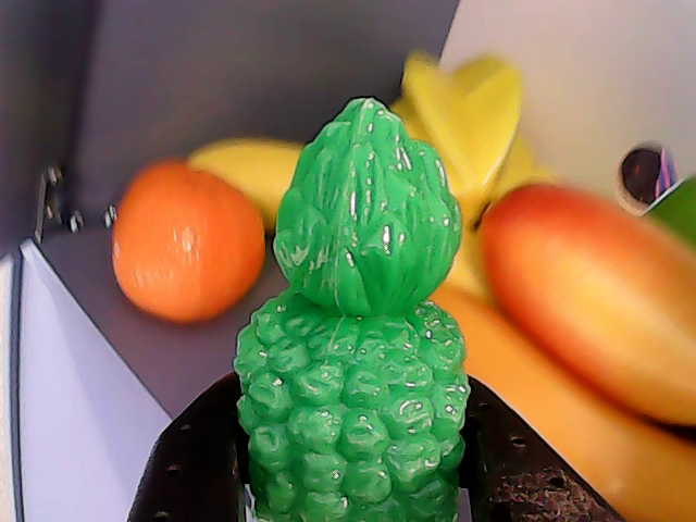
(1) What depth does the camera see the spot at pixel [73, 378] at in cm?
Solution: Roughly 25.1 centimeters from the viewpoint.
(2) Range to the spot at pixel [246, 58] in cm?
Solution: The camera is 30.8 centimeters from the spot at pixel [246, 58].
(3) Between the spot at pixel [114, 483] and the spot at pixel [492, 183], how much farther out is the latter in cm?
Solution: By about 3.7 centimeters.
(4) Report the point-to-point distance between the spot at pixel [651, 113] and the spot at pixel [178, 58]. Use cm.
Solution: About 21.7 centimeters.
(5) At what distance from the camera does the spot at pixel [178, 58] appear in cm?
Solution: Roughly 29.1 centimeters.
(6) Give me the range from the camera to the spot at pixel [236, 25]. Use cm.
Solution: Its depth is about 29.6 centimeters.
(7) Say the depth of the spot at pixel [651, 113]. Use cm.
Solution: 32.9 centimeters from the camera.
